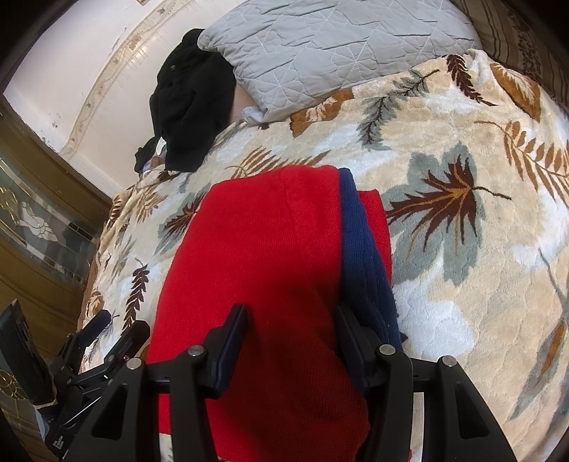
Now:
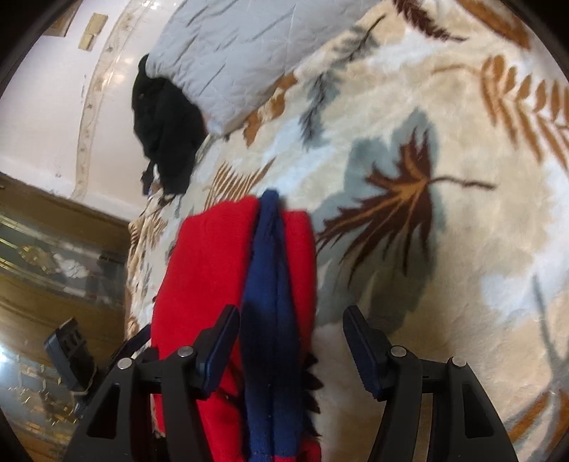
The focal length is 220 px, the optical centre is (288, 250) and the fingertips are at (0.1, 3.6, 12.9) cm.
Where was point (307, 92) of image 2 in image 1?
[365, 108]
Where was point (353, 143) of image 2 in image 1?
[412, 154]
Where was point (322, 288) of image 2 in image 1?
[397, 252]
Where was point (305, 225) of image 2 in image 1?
[378, 203]
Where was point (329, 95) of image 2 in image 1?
[385, 115]
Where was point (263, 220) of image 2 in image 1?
[347, 186]
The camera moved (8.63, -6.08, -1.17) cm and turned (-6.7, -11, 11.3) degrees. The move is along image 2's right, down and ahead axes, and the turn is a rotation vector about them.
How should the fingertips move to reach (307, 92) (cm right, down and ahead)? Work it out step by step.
Same point in image 1: (365, 108)
Lens distortion: too large to triangulate
Depth ≈ 21.7 cm
Right of the camera ≈ 2.3 cm
Down from the camera ≈ -19.4 cm
Offset = (right, down, depth) − fingertips = (2.3, -19.4, 21.7) − (0.1, 3.6, 12.9) = (2.2, -23.0, 8.8) cm
Would the fingertips close on that exact spot? no
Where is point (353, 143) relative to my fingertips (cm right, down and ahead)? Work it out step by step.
Same point in image 1: (412, 154)
Lens distortion: too large to triangulate
Depth ≈ 16.1 cm
Right of the camera ≈ 5.4 cm
Down from the camera ≈ -8.9 cm
Offset = (right, down, depth) − fingertips = (5.4, -8.9, 16.1) − (0.1, 3.6, 12.9) = (5.3, -12.5, 3.2) cm
Would the fingertips close on that exact spot? no
